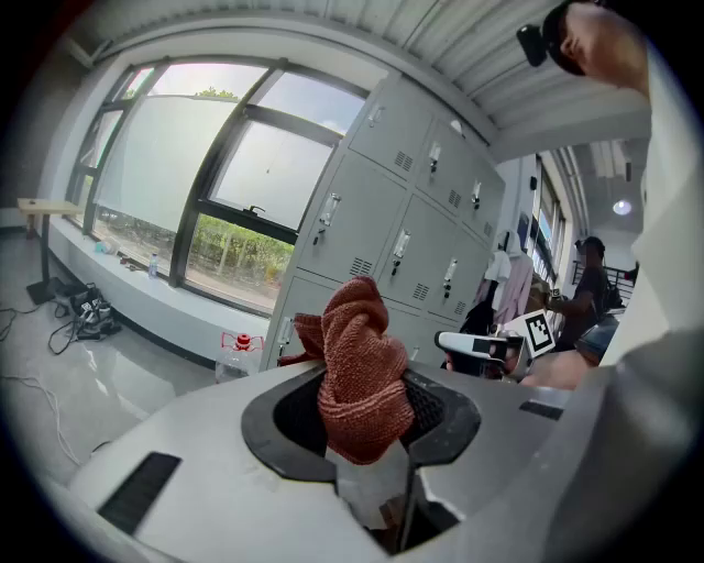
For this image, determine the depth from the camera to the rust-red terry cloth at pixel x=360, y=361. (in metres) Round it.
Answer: 0.08 metres
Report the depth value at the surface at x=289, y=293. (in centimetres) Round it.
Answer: 54 centimetres
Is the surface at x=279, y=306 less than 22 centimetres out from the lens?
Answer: no
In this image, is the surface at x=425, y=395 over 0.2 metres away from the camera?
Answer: no
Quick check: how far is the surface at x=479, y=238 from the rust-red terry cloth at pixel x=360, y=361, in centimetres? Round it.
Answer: 93 centimetres
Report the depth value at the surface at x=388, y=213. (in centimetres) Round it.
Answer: 57 centimetres
